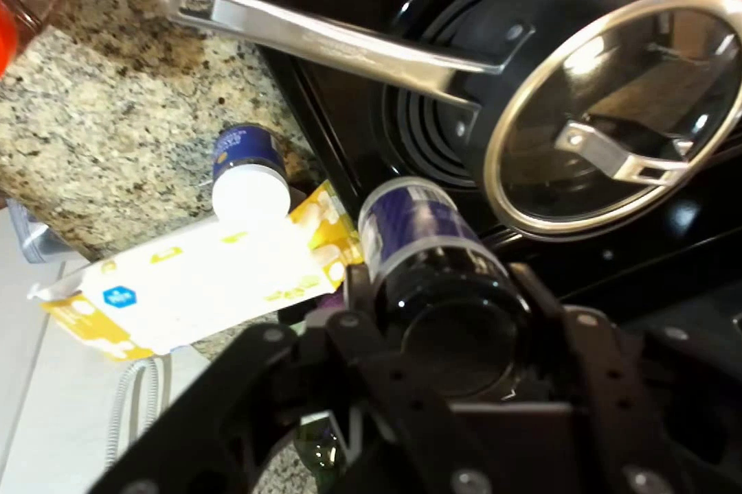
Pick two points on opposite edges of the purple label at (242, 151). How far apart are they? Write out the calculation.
Physical span ≈ 5.7 cm
Endpoints: (214, 153), (278, 149)
Span in the image = √((278 - 214)² + (153 - 149)²) = 64 px
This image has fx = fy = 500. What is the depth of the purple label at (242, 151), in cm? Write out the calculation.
Distance from the camera = focal length · physical span / span in the image = 500 · 5.7 / 64 = 44.5 cm
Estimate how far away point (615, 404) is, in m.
0.09
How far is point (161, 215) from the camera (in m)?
0.53
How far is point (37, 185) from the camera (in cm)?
47.6
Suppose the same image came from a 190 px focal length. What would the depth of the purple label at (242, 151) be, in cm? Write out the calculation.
Distance from the camera = focal length · physical span / span in the image = 190 · 5.7 / 64 = 16.9 cm
